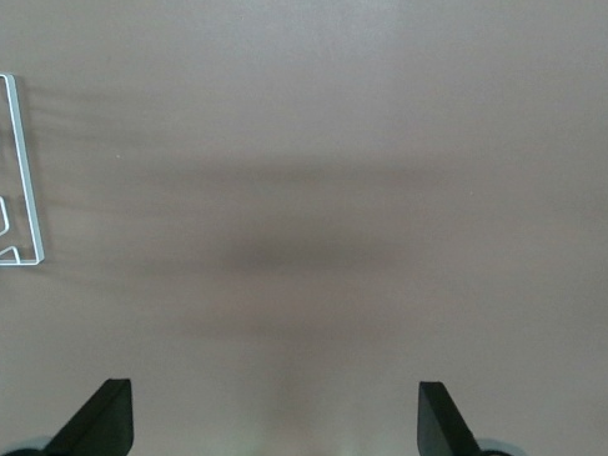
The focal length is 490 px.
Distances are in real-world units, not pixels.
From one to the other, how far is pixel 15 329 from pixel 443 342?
0.570 metres

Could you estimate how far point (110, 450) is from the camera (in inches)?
5.41

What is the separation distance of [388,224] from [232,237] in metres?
0.192

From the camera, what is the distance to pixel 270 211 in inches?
23.12

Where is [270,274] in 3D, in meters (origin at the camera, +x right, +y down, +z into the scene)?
(-0.042, 0.058, 0.615)

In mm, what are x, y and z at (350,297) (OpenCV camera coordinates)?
(59, 89, 624)

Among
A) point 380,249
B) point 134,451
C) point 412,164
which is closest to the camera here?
point 412,164

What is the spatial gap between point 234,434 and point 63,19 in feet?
1.892

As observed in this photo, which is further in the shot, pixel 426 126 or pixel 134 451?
pixel 134 451

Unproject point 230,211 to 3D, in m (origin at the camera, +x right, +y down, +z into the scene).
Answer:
(-0.089, -0.020, 0.588)

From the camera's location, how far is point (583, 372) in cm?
65.6

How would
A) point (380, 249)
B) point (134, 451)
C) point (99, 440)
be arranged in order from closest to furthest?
point (99, 440), point (380, 249), point (134, 451)

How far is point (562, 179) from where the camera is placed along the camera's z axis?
56.5 centimetres

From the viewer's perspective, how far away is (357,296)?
2.045ft

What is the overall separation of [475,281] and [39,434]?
0.647 m

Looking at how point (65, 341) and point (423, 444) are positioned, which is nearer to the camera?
point (423, 444)

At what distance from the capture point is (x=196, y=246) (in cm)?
60.5

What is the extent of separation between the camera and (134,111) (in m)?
0.550

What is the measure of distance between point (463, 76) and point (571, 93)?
0.407 ft

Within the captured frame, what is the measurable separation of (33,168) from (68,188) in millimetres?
46

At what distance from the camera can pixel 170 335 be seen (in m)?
0.649

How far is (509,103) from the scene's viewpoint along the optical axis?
0.537 m
